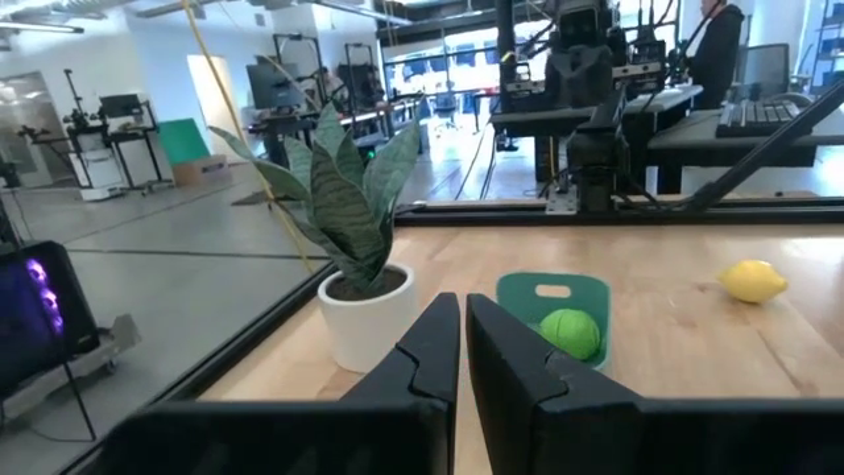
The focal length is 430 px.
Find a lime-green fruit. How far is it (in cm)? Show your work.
Position in the image: (570, 330)
Edge pixels: (548, 316), (599, 346)
Size in the image = √((599 − 548)² + (346 − 316)²) = 59 px
Real size ≈ 4.9 cm
Distance = focal length × real size / size in the image = 430 × 4.9 / 59 = 35.7 cm
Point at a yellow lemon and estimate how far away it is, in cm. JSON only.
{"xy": [752, 281], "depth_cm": 41.7}
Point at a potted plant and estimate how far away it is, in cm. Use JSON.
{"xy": [347, 189], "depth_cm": 32.9}
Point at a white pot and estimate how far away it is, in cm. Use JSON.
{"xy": [371, 323], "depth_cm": 38.2}
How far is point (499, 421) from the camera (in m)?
0.08
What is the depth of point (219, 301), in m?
2.50
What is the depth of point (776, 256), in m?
0.52
